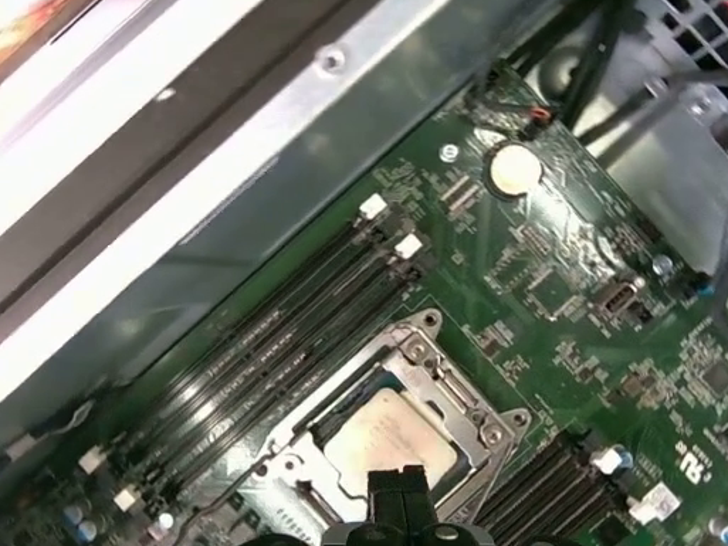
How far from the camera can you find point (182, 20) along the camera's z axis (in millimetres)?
258

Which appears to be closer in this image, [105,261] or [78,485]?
[105,261]

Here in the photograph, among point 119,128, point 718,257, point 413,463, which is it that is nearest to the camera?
point 119,128

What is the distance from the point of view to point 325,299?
231mm

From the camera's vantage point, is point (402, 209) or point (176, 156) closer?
point (176, 156)

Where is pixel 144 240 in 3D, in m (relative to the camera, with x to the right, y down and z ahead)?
(-0.033, -0.005, 0.084)

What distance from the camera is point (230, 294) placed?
0.760 feet

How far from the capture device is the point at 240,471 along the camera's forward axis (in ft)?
0.764

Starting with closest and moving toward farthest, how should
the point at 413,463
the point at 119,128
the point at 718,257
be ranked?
the point at 119,128, the point at 413,463, the point at 718,257

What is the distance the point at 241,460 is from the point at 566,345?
14.3 cm

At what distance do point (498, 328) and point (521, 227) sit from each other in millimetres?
43

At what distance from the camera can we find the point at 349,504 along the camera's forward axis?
225mm

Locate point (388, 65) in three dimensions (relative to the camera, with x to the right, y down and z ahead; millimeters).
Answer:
(4, -34, 92)

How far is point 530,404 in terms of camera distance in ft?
0.767

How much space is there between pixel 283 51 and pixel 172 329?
6.30 inches

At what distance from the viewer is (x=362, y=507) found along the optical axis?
0.224m

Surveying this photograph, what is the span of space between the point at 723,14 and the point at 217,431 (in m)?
0.257

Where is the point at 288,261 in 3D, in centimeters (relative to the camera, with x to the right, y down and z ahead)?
(-3.1, -0.5, 23.2)

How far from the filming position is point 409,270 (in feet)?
0.742

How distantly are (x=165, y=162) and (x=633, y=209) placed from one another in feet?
0.681

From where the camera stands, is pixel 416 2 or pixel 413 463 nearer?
pixel 416 2

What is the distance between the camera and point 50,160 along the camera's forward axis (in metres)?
0.258

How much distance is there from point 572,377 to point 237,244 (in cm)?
14.9
